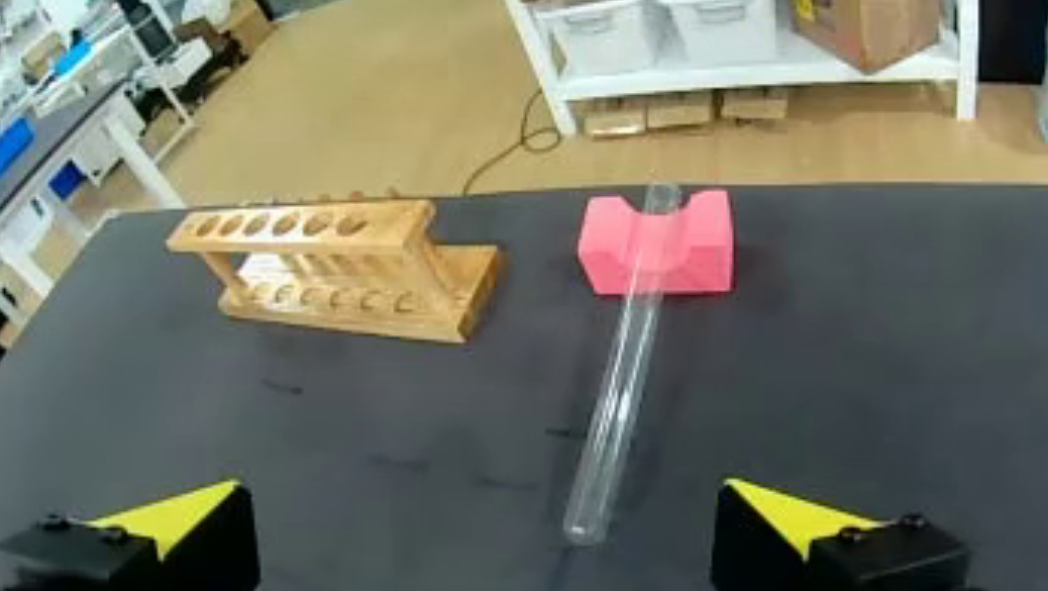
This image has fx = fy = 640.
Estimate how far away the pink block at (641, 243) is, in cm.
34.5
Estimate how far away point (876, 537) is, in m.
0.072
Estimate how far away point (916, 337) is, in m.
0.272
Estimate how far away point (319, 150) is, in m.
2.422
